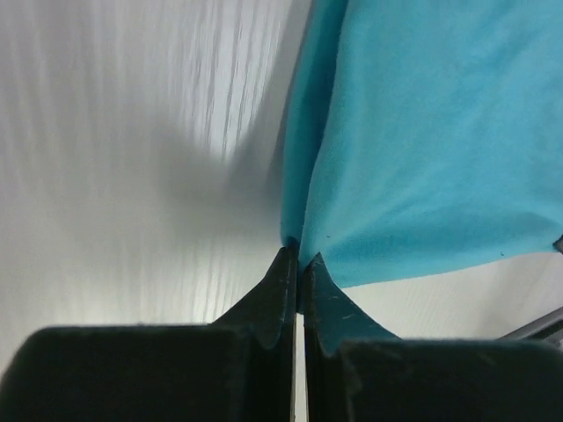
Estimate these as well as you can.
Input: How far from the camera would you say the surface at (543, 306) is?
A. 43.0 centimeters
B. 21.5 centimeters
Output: A
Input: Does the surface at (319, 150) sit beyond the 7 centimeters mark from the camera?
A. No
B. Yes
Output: B
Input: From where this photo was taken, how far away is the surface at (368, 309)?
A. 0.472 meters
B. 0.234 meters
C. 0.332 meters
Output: B
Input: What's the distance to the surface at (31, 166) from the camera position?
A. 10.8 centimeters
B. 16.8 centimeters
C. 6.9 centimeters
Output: A
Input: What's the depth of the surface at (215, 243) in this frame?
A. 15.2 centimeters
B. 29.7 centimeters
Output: A
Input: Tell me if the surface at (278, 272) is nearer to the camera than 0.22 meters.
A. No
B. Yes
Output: B
